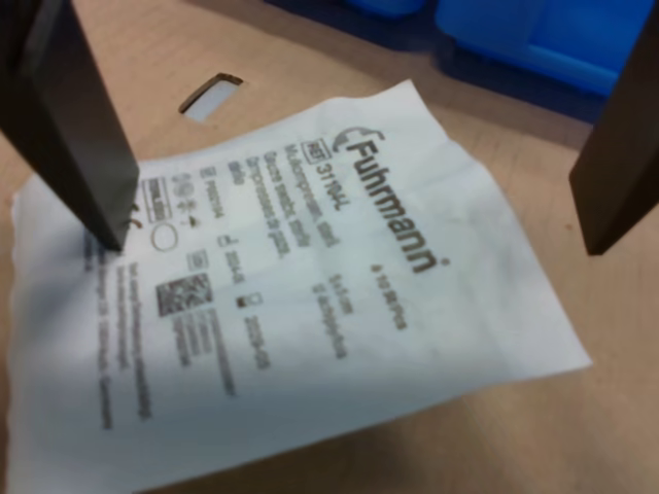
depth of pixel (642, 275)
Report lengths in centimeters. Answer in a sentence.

Along the camera's viewing axis, pixel (642, 275) is 16.8 centimeters out.

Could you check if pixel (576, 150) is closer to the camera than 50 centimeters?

yes

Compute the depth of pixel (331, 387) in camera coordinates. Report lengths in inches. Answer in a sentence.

The range from the camera to pixel (331, 387) is 3.6 inches.

